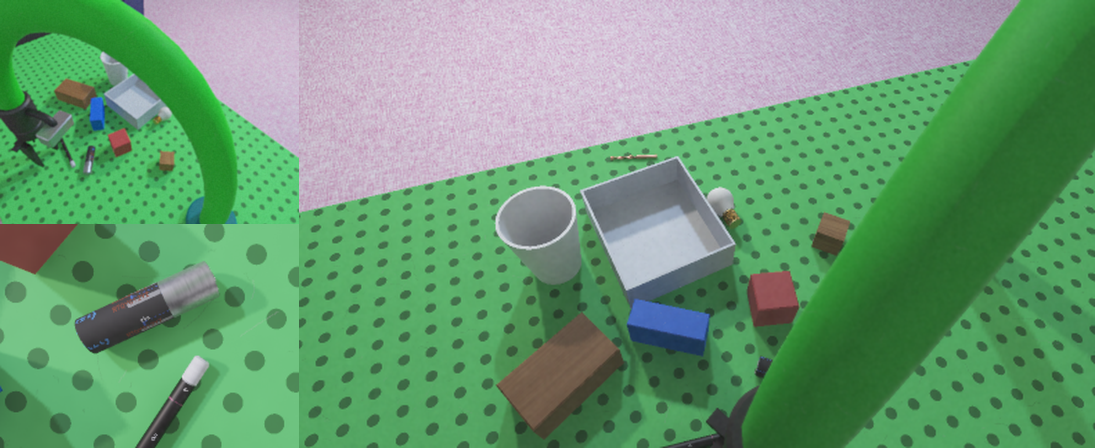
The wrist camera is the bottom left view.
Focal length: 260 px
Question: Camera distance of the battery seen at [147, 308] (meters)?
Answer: 0.117 meters

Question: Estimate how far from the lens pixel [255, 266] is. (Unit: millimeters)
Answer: 125 millimeters

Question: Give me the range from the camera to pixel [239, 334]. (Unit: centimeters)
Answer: 12.6 centimeters

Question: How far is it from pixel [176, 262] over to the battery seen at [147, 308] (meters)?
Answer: 0.033 meters

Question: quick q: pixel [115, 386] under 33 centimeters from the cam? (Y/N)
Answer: Y

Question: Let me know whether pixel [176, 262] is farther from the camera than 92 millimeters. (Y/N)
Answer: Y

